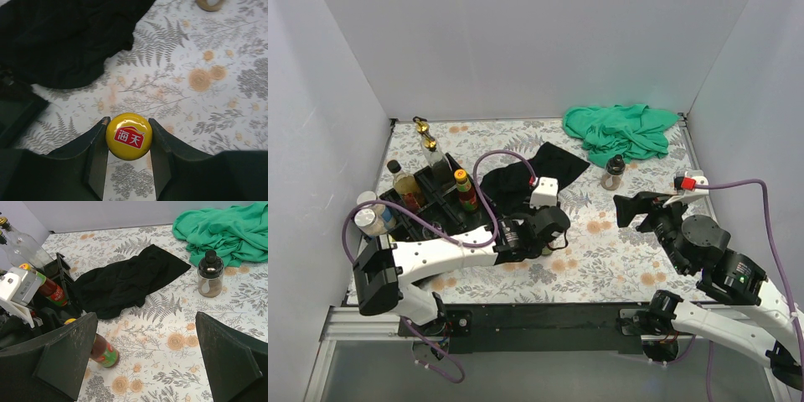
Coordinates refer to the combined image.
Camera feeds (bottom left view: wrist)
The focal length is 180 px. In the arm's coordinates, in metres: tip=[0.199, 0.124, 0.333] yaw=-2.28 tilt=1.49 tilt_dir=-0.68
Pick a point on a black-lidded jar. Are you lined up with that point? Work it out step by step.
Black-lidded jar: at (211, 275)
Going straight down, the gripper lands at: (184, 381)
Offset right in the image ~ 0.093 m
Offset up in the image ~ 0.212 m
Image right, in the arm's axes = (cos(yaw), sin(yaw)) = (cos(-2.28), sin(-2.28)) = (-0.651, -0.759)
Image up, in the arm's axes = (-sin(yaw), cos(yaw)) = (0.759, -0.651)
Move = offset right * image right + offset up * image up = 0.093 * (-0.651, -0.759) + 0.212 * (0.759, -0.651) = (0.100, -0.209) m
Goal = tip + move = (0.199, 0.124) + (0.100, -0.209) = (0.299, -0.085) m
Distance to move = sqrt(0.100**2 + (-0.209)**2) = 0.232 m
Lined up (within 0.02 m)? 0.232 >= 0.02, so no
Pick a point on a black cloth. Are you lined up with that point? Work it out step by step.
Black cloth: at (124, 280)
Going straight down, the gripper lands at: (184, 381)
Offset right in the image ~ -0.141 m
Offset up in the image ~ 0.264 m
Image right, in the arm's axes = (cos(yaw), sin(yaw)) = (cos(-2.28), sin(-2.28)) = (-0.651, -0.759)
Image up, in the arm's axes = (-sin(yaw), cos(yaw)) = (0.759, -0.651)
Move = offset right * image right + offset up * image up = -0.141 * (-0.651, -0.759) + 0.264 * (0.759, -0.651) = (0.292, -0.065) m
Goal = tip + move = (0.199, 0.124) + (0.292, -0.065) = (0.491, 0.059) m
Distance to move = sqrt(0.292**2 + (-0.065)**2) = 0.299 m
Lined up (within 0.02 m)? 0.299 >= 0.02, so no
